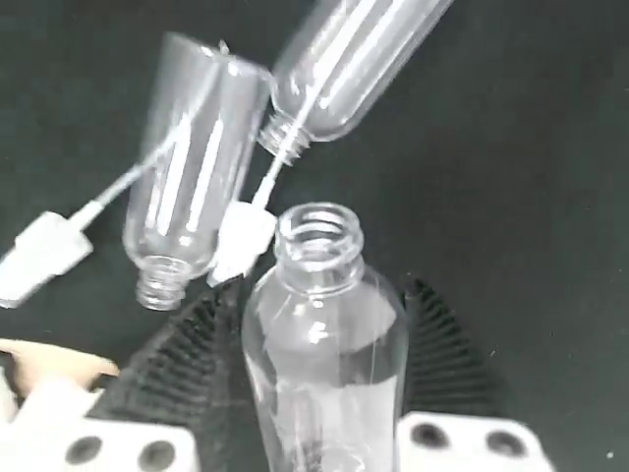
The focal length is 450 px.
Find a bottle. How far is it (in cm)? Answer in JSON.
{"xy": [210, 97], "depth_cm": 19.0}
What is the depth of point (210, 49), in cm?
19.6
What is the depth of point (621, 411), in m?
0.305
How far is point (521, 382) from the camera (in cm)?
28.2
